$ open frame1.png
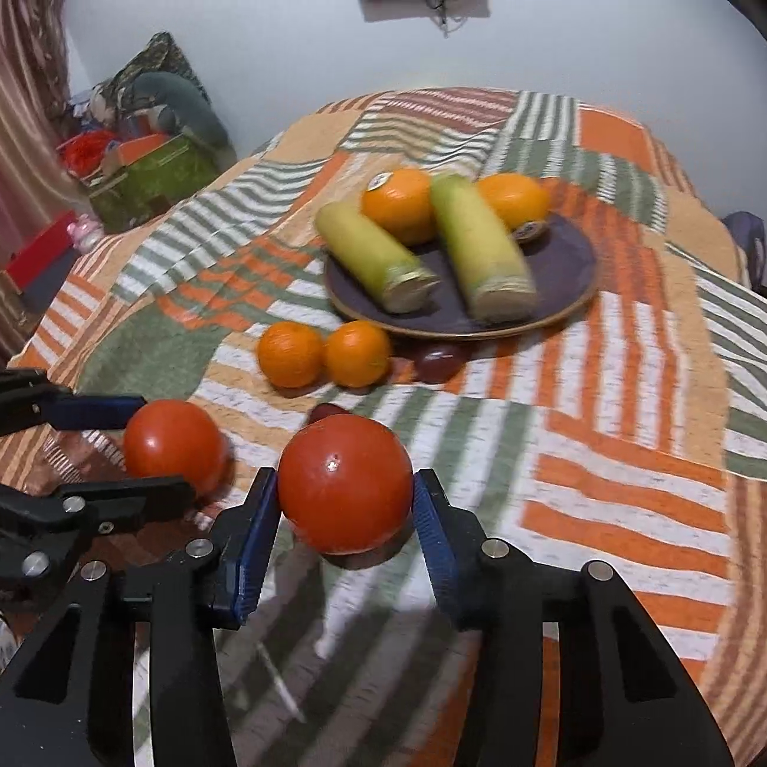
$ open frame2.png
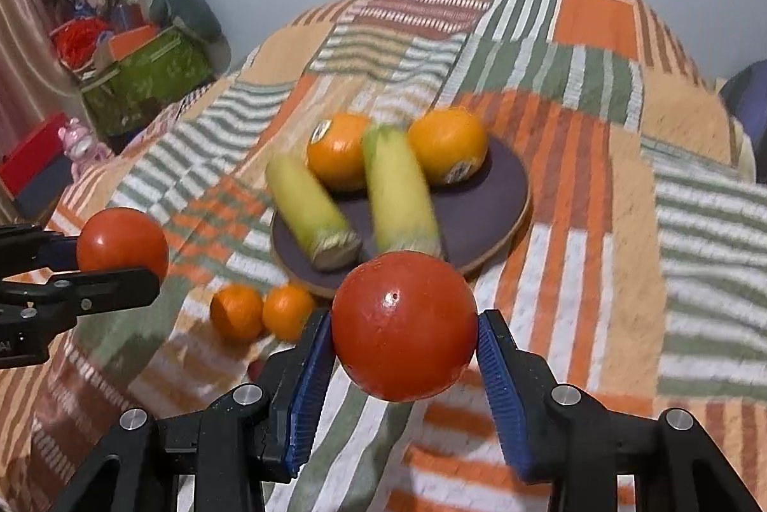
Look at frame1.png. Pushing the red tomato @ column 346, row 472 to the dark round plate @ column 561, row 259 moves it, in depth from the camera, farther
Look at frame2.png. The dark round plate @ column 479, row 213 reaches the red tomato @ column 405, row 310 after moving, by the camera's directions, 2.0 inches left, 1.2 inches down and 6.5 inches back.
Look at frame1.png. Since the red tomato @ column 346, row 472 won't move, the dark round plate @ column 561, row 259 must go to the left in the image to meet it.
